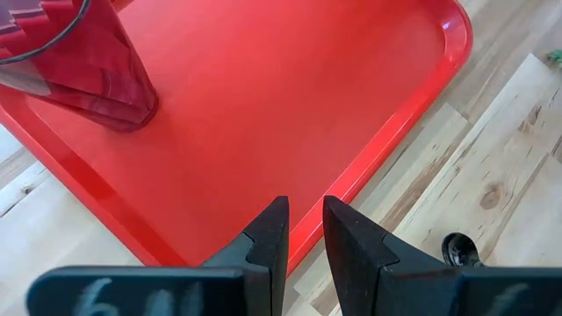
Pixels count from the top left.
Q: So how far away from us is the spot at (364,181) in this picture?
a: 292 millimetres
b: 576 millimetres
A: a
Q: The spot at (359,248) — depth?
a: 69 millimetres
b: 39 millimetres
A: a
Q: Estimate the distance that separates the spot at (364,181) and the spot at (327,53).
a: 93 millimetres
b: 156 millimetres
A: b
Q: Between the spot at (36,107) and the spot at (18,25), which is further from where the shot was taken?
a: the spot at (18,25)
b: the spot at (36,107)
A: b
